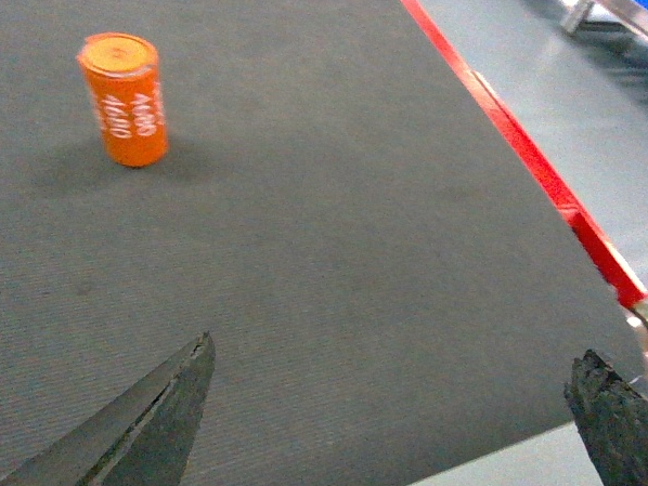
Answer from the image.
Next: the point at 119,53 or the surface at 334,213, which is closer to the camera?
point at 119,53

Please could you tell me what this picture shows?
It shows a gripper's view of a dark grey surface with a red strip along one side and a single orange cylinder standing on it.

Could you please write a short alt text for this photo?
An orange cylinder with white markings stands on a dark grey surface in front of a gripper.

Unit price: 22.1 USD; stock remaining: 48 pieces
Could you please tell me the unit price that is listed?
22.1 USD

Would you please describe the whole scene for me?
A small orange cylinder with white markings stands towards the upper left of a wide, dark grey surface. A red strip runs along the right side of the surface, with a lighter grey area beyond it. Two black, textured gripper fingers reach in from the bottom corners.

